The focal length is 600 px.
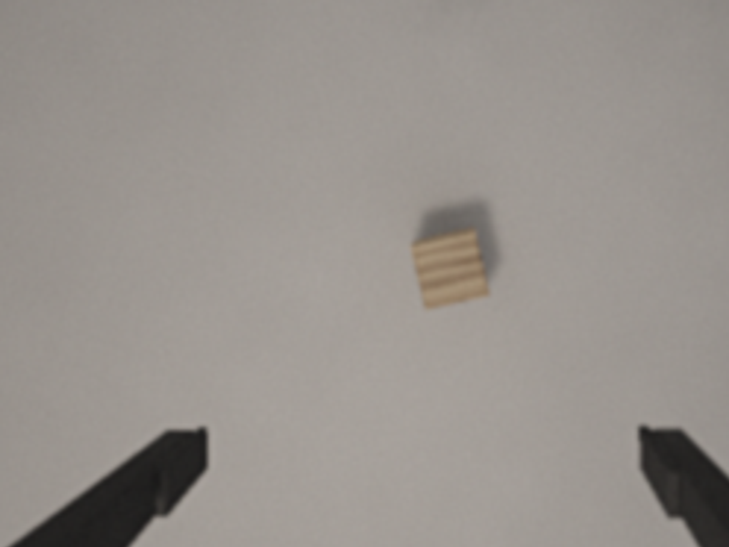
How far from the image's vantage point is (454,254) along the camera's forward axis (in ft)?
1.120

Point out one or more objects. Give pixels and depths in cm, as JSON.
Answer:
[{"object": "cube", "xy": [451, 269], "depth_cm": 34.3}]

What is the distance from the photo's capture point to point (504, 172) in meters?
0.367

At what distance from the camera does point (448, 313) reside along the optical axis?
0.385 meters

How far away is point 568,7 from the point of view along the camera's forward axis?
0.345 m

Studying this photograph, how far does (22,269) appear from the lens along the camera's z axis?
42.9cm

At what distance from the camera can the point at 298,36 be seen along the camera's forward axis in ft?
1.236

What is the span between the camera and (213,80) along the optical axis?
0.390 meters

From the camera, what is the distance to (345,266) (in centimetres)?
39.2
